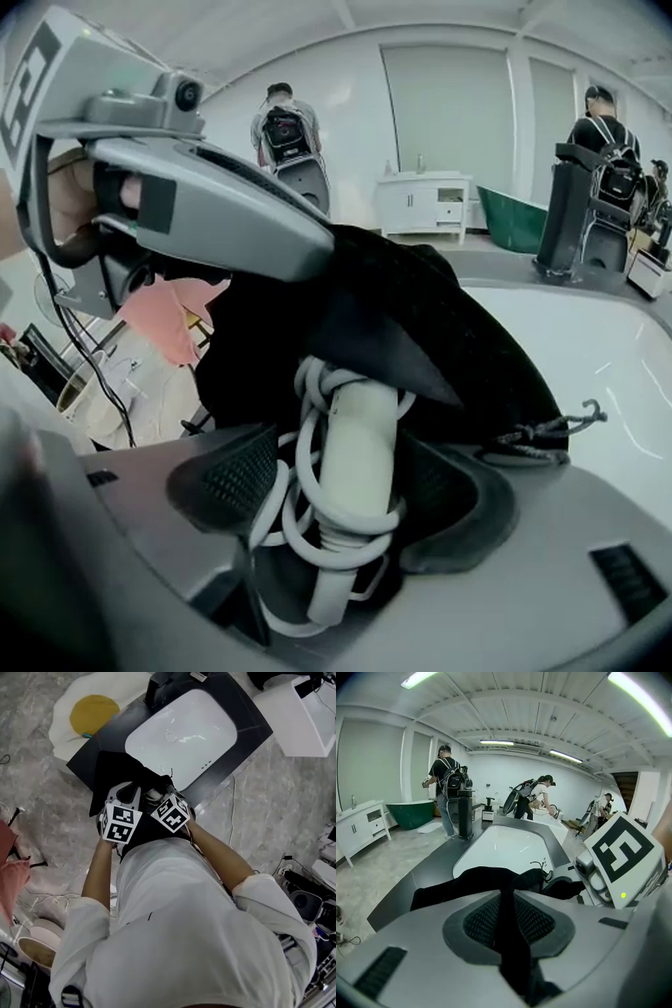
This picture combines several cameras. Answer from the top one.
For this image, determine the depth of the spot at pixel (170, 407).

1.134 m.

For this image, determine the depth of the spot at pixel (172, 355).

0.913 m.

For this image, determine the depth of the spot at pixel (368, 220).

2.502 m.

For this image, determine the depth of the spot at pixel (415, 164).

1.905 m.

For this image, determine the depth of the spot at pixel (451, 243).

2.013 m.

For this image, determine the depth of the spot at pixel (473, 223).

2.082 m.

